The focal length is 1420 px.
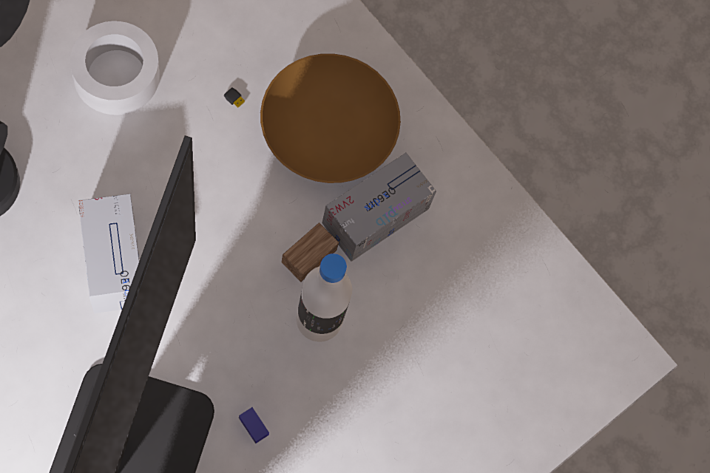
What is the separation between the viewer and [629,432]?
8.875ft

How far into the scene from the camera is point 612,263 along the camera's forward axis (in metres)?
2.812

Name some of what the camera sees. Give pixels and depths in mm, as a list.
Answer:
- bowl (330, 118): 1921 mm

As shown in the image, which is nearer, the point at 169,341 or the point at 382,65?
the point at 169,341

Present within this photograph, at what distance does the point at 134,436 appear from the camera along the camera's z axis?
1755 mm

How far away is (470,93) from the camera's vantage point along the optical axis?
9.516 feet

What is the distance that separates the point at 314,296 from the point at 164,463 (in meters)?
0.288

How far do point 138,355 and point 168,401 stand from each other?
0.870 ft

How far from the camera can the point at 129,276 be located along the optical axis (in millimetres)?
1750

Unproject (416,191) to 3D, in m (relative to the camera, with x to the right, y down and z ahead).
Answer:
(0.079, -0.059, 1.828)

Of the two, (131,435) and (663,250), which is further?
(663,250)

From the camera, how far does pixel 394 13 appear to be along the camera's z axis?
2942 millimetres

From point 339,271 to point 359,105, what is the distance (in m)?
0.383

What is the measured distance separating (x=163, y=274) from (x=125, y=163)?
398 millimetres

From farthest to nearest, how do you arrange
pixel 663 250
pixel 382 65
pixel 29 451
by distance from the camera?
1. pixel 663 250
2. pixel 382 65
3. pixel 29 451

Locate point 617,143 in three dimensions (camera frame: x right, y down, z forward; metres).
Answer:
(0.535, -0.189, 2.896)

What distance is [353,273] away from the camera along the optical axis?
1859 millimetres

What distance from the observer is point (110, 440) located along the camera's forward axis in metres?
1.502
